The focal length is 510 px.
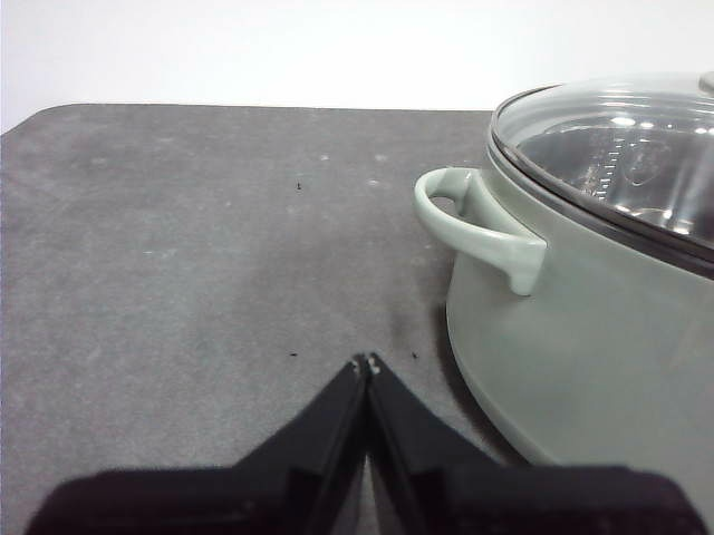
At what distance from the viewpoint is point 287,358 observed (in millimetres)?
305

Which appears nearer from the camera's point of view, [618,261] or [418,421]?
[418,421]

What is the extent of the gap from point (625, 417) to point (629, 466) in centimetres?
2.1

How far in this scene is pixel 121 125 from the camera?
0.64 m

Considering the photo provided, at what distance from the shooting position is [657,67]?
767 millimetres

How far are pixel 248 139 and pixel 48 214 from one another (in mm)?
247

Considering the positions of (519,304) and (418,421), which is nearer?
(418,421)

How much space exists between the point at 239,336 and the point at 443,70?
1.876 feet

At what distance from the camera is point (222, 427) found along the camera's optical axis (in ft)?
0.86

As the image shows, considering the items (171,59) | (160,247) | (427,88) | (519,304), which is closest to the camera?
(519,304)

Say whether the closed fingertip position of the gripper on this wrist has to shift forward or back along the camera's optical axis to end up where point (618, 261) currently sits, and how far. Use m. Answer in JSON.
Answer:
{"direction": "forward", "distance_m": 0.033}

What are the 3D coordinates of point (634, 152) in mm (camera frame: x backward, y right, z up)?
(-323, 171, 74)

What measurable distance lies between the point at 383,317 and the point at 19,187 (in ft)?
1.25

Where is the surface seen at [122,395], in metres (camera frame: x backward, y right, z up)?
(-0.276, -0.132, -0.069)

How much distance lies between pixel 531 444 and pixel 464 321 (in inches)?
2.57

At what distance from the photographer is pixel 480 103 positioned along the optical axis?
77.6cm

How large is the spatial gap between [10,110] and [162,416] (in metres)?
0.67

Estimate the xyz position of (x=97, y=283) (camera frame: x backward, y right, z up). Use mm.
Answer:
(-360, -189, -11)

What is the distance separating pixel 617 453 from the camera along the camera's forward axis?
18.9cm

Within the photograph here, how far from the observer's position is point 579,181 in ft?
1.05

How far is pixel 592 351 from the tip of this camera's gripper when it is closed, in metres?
0.10

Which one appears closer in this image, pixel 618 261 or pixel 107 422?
pixel 618 261

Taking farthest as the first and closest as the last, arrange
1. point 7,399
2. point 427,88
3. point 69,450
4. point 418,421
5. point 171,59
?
point 427,88 → point 171,59 → point 7,399 → point 69,450 → point 418,421

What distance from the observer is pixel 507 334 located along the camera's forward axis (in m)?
0.22

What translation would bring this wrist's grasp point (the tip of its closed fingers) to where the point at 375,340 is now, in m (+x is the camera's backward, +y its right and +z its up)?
(-0.190, 0.006, -0.019)

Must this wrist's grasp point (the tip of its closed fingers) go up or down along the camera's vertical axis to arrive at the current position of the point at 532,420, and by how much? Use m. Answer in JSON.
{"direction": "down", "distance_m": 0.038}

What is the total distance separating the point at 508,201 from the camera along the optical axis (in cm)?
20.7
